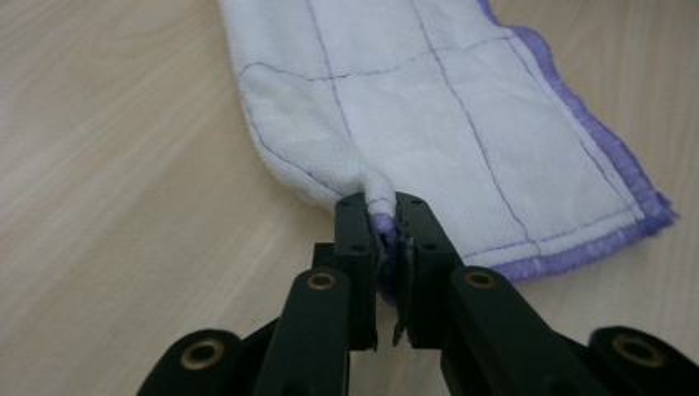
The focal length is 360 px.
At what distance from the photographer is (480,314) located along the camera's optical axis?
0.197 feet

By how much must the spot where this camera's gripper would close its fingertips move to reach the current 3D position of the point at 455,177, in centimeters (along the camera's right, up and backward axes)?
(2.6, 1.4, -0.7)

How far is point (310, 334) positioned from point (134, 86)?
14.6 cm

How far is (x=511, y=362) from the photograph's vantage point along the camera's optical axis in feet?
0.16

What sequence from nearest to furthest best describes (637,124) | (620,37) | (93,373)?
(93,373) < (637,124) < (620,37)

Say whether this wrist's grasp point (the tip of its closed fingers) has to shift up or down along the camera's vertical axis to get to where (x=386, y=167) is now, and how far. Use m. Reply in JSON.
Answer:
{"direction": "up", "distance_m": 0.018}

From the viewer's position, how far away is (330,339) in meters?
0.06

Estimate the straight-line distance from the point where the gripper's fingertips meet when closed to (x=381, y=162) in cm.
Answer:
2.3

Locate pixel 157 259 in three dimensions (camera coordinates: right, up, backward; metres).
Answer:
(-0.064, -0.020, -0.118)

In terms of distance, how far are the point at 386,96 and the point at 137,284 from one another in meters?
0.11

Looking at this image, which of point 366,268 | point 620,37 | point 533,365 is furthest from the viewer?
point 620,37

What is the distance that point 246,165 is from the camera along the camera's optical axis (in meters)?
0.13

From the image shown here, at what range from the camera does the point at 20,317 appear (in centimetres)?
10.8

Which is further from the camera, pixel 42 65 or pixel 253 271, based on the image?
pixel 42 65

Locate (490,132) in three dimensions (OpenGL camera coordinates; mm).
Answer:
(52, 24, -133)

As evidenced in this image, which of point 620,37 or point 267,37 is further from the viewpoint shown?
point 620,37

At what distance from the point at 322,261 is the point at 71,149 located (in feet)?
0.39

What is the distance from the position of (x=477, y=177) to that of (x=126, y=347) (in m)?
0.12

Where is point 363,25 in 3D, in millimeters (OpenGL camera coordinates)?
(7, 82, -169)

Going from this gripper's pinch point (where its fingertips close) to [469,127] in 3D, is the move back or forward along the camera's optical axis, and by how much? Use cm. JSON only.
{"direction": "forward", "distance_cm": 2.2}

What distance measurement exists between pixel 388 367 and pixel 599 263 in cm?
8.1

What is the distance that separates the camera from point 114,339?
0.349ft

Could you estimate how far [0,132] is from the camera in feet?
0.46

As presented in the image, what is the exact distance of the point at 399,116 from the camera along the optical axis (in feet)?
0.46

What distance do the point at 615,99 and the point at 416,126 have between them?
9.6 centimetres

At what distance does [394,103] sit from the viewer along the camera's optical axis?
0.14 meters

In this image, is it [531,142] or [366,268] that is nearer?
[366,268]
